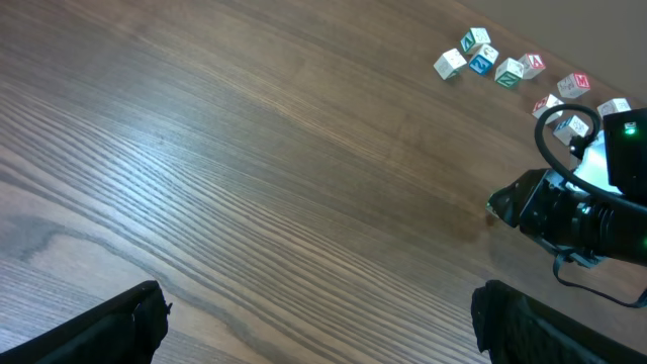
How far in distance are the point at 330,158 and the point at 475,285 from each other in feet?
0.800

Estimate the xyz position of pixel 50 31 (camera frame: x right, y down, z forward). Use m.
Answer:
(-0.332, -0.182, 0.393)

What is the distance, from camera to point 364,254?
1.280ft

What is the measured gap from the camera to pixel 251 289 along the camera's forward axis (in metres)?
0.348

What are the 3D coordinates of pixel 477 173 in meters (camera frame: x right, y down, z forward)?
(0.220, -0.013, 0.471)

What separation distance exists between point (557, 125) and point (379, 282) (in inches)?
16.39

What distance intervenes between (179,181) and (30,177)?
0.144 m

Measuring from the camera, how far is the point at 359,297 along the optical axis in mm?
372

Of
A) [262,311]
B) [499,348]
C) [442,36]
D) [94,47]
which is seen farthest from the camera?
[442,36]

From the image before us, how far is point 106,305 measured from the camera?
7.5 cm

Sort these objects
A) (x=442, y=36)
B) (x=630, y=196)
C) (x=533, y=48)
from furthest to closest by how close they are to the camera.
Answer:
(x=533, y=48), (x=442, y=36), (x=630, y=196)

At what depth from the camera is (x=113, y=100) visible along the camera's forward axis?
0.382 m

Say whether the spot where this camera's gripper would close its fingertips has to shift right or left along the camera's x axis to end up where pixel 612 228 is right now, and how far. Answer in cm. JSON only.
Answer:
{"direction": "right", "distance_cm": 23.8}

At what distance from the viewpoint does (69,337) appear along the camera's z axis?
0.062 meters

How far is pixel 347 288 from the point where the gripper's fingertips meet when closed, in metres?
0.291

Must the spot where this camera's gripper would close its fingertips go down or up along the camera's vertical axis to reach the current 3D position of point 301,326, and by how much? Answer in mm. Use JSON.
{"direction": "down", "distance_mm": 119}

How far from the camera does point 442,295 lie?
1.299 feet

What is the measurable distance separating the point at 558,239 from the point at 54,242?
499mm

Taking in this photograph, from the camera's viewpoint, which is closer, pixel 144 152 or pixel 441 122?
pixel 144 152

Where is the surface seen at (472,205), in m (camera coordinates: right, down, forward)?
(0.204, 0.032, 0.450)

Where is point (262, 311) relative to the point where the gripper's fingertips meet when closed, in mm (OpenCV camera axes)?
(-64, 102, 248)

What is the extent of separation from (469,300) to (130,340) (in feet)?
1.337

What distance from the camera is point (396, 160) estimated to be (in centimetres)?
44.6

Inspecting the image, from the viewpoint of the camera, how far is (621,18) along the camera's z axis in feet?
1.720

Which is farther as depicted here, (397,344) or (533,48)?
(533,48)

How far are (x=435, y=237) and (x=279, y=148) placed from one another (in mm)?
228

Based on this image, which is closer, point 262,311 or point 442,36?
point 262,311
